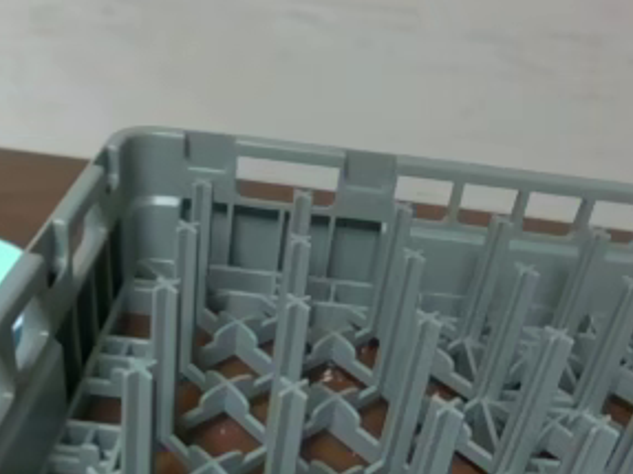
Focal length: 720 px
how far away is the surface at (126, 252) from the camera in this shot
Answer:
Relative to the camera, the surface at (126, 252) sits at a depth of 0.42 m.
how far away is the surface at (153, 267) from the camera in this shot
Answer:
Relative to the camera, the surface at (153, 267) sits at a depth of 0.43 m.
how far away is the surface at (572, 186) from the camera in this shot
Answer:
Relative to the camera, the surface at (572, 186) sits at a depth of 0.44 m.
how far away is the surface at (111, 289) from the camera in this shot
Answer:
Relative to the camera, the surface at (111, 289) sits at a depth of 0.39 m.
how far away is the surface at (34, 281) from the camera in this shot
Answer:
Relative to the camera, the surface at (34, 281) sits at a depth of 0.27 m.
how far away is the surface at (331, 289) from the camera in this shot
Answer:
Relative to the camera, the surface at (331, 289) sits at a depth of 0.44 m.
